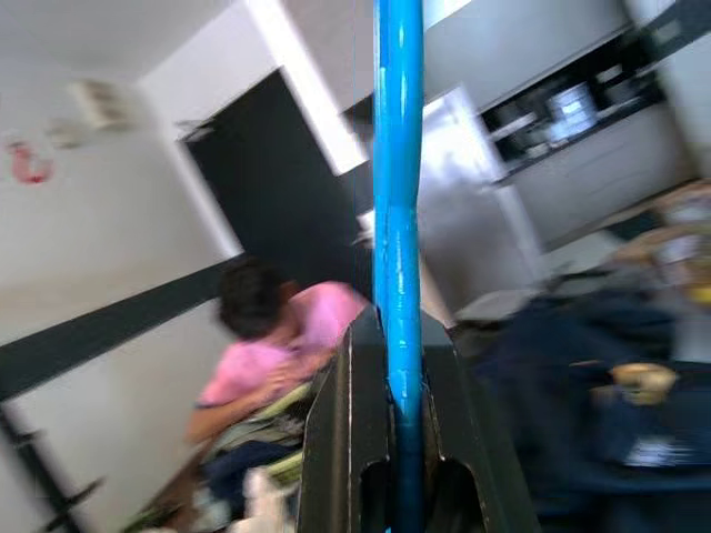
The depth of the surface at (267, 288) is 99.2 centimeters.
Of the surface at (297, 304) and the surface at (428, 511), the more distant from the viewpoint is the surface at (297, 304).
The surface at (267, 288) lies at a distance from the surface at (297, 304) of about 8.6 centimeters.
